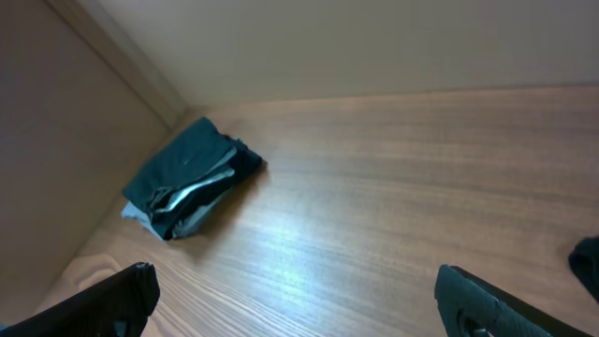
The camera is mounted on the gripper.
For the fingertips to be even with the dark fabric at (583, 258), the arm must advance 21.0 cm.
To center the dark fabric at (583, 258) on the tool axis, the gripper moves 33.8 cm to the right and 17.5 cm down.
